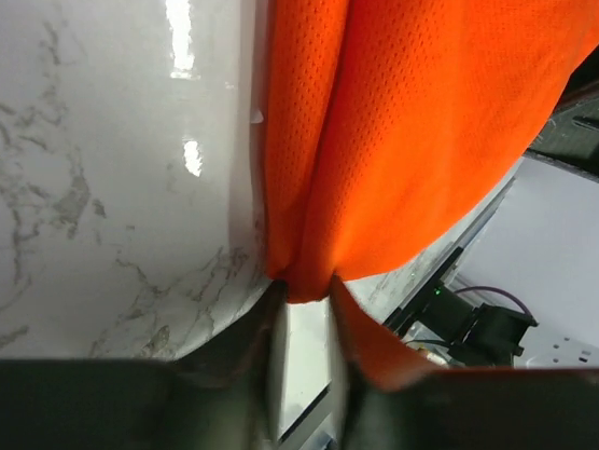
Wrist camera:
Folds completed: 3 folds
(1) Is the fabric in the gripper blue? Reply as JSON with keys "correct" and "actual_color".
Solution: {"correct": false, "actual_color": "orange"}
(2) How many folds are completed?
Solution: 3 folds have been completed.
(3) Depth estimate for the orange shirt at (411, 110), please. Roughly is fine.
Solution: 11 centimetres
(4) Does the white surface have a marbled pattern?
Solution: Yes, the white surface has grey marble-like veins.
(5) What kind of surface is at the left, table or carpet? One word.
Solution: Table
